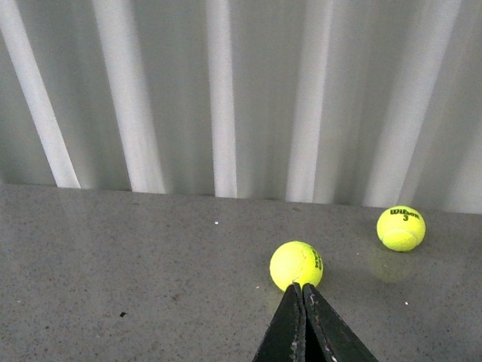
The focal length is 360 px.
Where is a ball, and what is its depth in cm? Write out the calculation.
Location: (401, 223)
Endpoints: (377, 228), (425, 228)
Apparent size = 425 - 377 = 48 px
Physical size ≈ 6.8 cm
Depth = focal length × physical size / apparent size = 360 × 6.8 / 48 = 51.0 cm
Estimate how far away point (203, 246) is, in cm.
54.5
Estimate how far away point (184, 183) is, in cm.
69.5
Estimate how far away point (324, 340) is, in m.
0.075
